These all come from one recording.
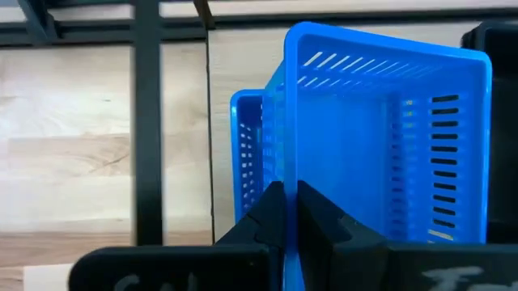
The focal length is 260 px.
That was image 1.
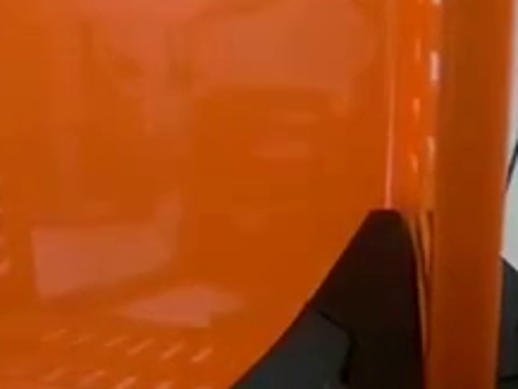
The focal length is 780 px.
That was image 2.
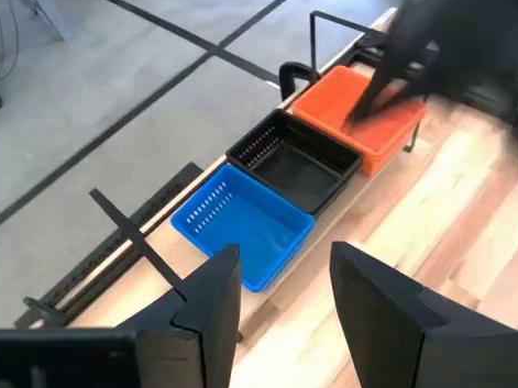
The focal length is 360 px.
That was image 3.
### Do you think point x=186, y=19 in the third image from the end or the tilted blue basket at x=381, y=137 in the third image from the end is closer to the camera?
the tilted blue basket at x=381, y=137 in the third image from the end

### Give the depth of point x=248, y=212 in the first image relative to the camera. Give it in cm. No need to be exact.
approx. 8 centimetres

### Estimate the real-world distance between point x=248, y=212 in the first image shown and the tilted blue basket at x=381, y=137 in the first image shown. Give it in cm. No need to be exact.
approx. 12 centimetres

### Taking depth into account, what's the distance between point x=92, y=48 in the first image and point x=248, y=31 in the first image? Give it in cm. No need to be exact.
approx. 17 centimetres

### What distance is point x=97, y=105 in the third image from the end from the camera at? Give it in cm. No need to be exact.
approx. 28 centimetres

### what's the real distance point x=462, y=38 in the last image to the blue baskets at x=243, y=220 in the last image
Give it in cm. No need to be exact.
approx. 36 centimetres

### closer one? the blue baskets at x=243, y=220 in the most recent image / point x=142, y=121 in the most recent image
the blue baskets at x=243, y=220 in the most recent image

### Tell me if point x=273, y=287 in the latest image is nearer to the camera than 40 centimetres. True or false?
false

